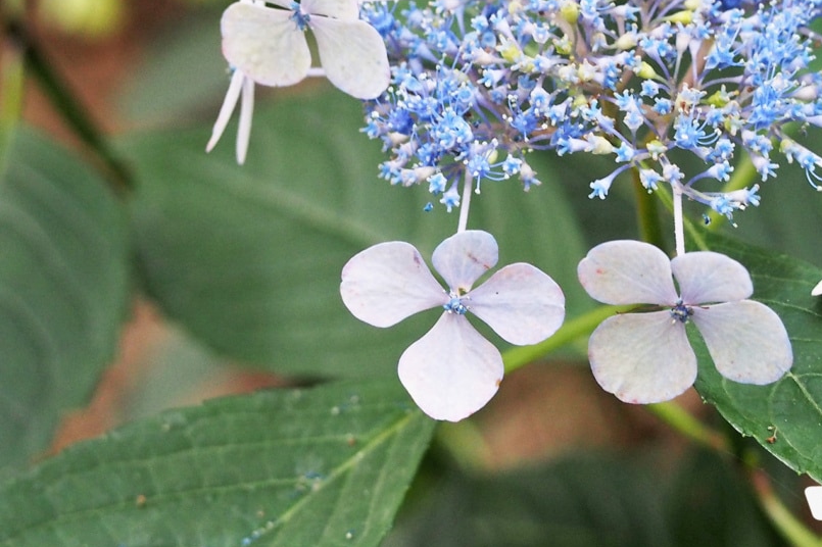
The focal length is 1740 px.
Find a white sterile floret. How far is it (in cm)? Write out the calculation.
Location: (454, 340)
Opposite edges: (342, 277), (542, 340)
Size in pixels = sqrt((542 - 342)**2 + (340 - 277)**2) = 210 px
Real size ~ 2.8 cm
Depth = focal length * real size / size in pixels = 1740 * 2.8 / 210 = 23.2 cm
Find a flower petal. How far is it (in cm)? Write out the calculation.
Location: (450, 369)
Opposite edges: (430, 416), (472, 325)
Size in pixels = sqrt((472 - 430)**2 + (416 - 325)**2) = 100 px
Real size ~ 1.4 cm
Depth = focal length * real size / size in pixels = 1740 * 1.4 / 100 = 24.4 cm
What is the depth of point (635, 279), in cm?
22.7
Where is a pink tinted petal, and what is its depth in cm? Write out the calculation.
Location: (389, 285)
Opposite edges: (340, 283), (447, 293)
Size in pixels = sqrt((447 - 340)**2 + (293 - 283)**2) = 107 px
Real size ~ 1.5 cm
Depth = focal length * real size / size in pixels = 1740 * 1.5 / 107 = 24.4 cm
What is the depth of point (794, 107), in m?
0.245
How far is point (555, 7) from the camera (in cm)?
24.8
